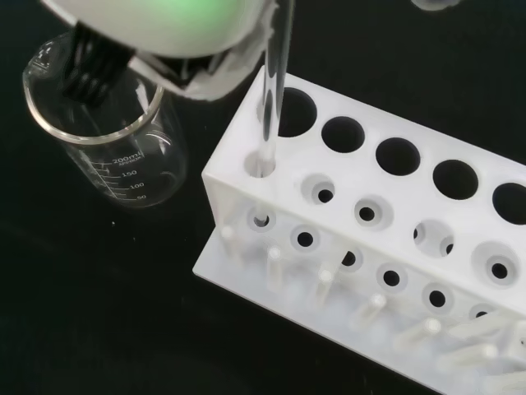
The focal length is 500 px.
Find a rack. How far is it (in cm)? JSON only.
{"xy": [386, 247], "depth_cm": 22.4}
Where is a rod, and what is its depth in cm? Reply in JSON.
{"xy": [273, 74], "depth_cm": 18.0}
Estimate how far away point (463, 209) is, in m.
0.231
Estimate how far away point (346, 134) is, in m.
0.268
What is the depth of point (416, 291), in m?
0.300
